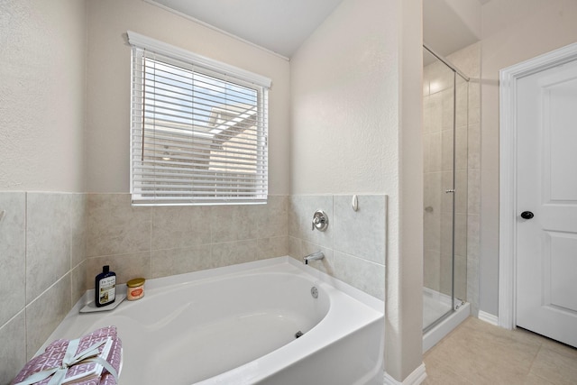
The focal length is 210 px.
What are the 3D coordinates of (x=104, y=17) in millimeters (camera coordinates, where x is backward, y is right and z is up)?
(-1223, -1087, 1031)

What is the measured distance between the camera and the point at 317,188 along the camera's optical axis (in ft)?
5.14

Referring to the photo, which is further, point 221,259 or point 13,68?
point 221,259

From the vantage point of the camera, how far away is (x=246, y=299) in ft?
5.07

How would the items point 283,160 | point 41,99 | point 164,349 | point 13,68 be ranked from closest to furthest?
1. point 13,68
2. point 41,99
3. point 164,349
4. point 283,160

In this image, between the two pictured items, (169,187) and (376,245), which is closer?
(376,245)

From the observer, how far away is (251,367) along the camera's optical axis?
726 millimetres

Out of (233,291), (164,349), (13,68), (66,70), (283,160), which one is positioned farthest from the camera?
(283,160)

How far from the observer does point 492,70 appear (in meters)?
1.67

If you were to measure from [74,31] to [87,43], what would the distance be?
0.16 meters

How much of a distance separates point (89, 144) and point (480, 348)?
277 cm

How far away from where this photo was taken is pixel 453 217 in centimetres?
178

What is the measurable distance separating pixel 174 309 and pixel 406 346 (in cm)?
135

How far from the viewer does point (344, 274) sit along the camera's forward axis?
4.25 feet

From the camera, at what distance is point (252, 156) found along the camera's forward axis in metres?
1.78

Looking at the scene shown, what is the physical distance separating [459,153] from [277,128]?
161 centimetres

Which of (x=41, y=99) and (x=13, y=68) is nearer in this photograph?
(x=13, y=68)

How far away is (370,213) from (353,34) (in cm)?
109

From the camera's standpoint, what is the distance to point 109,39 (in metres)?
1.24

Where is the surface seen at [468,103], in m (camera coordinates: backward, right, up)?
(-1.80, 1.56, 0.77)

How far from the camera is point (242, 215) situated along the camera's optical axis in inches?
65.2

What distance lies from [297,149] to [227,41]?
3.24ft

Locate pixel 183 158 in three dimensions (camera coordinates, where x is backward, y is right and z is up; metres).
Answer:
(-1.45, -0.74, 0.24)
